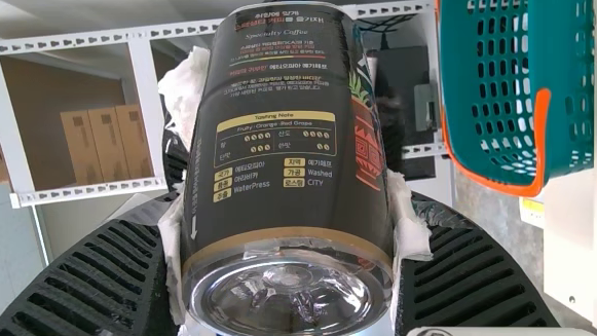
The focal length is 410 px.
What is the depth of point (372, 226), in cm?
9.7
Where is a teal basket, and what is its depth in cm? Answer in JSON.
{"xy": [515, 15], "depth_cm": 62.4}
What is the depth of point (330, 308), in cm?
10.7
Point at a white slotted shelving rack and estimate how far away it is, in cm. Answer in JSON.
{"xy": [139, 37], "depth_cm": 99.1}
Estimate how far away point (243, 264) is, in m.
0.090
